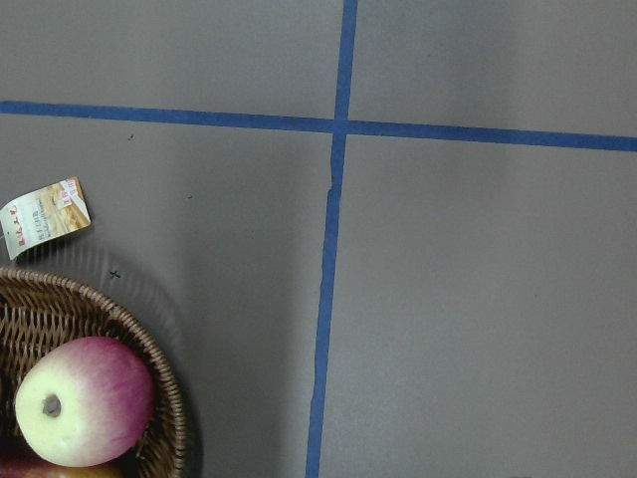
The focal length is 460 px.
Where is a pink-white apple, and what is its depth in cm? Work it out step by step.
Pixel: (85, 397)
Edge pixels: (58, 348), (113, 458)
Apparent span = √((113 − 58)² + (458 − 348)²) = 123 px
Real span ≈ 7.9 cm
Depth = focal length × real span / apparent span = 460 × 7.9 / 123 = 29.5 cm
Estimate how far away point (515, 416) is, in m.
0.336
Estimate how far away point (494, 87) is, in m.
0.328
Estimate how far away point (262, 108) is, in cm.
34.2
